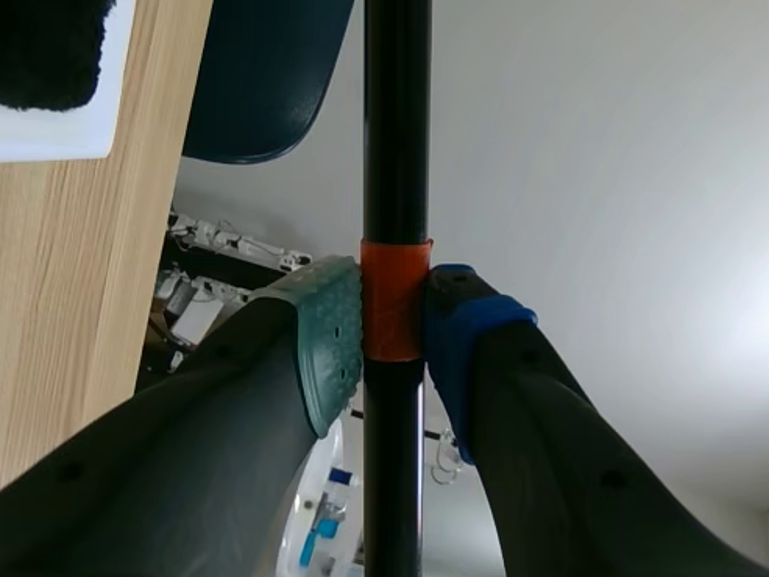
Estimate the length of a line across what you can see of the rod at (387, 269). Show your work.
Real size: about 1.3 cm
Edge pixels: (360, 269), (426, 270)
Apparent size = sqrt((426 - 360)^2 + (270 - 269)^2) = 66 px
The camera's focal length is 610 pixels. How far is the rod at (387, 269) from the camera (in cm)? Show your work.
Distance = focal length * real size / apparent size = 610 * 1.3 / 66 = 12.0 cm
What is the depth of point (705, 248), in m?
1.53
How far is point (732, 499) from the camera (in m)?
2.45
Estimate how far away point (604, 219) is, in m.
1.52
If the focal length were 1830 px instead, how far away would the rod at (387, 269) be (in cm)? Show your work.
Distance = focal length * real size / apparent size = 1830 * 1.3 / 66 = 36.0 cm
